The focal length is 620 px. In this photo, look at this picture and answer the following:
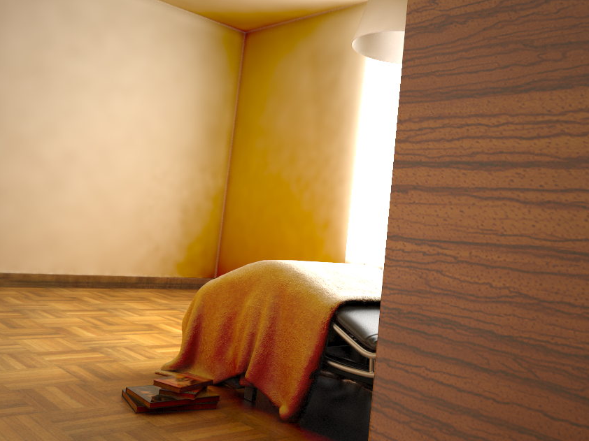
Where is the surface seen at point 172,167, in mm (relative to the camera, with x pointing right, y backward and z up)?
(-1077, -5461, 471)

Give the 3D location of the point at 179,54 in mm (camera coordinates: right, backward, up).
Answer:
(-1028, -5420, 1476)

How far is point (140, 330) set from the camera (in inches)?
137

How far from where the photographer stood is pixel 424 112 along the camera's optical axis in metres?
0.24

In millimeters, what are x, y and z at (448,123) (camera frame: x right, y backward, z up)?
(58, -230, 37)

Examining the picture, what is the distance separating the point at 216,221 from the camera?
582 centimetres

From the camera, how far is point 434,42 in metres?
0.24

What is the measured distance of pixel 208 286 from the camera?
2.59 meters

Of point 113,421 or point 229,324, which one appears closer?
point 113,421

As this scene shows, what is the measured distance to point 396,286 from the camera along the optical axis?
243 mm

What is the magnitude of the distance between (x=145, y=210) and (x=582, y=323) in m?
5.30

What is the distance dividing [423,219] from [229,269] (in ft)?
18.1

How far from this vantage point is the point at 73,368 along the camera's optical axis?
253cm

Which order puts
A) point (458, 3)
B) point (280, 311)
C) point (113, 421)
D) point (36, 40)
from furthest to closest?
point (36, 40), point (280, 311), point (113, 421), point (458, 3)

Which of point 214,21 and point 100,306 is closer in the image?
point 100,306

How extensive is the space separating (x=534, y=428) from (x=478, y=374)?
24 millimetres

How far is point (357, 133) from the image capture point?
184 inches

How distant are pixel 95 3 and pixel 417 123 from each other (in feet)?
17.1

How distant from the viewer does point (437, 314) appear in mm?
228

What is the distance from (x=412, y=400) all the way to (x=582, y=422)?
0.06 meters

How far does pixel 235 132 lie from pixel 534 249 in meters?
5.74

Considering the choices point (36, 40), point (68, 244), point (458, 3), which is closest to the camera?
point (458, 3)

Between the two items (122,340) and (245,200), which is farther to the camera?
(245,200)
